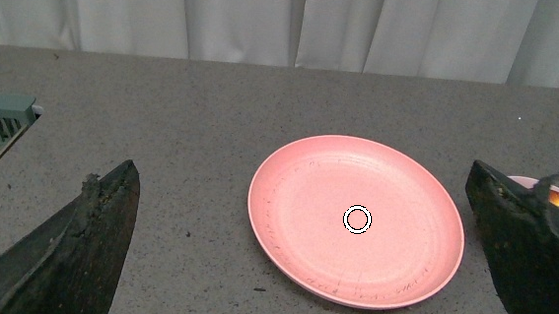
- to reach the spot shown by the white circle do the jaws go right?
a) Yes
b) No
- a)
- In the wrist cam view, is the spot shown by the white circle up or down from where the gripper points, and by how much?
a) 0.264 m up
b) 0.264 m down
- b)
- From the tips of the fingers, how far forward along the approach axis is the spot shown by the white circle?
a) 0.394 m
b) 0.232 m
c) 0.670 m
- b)
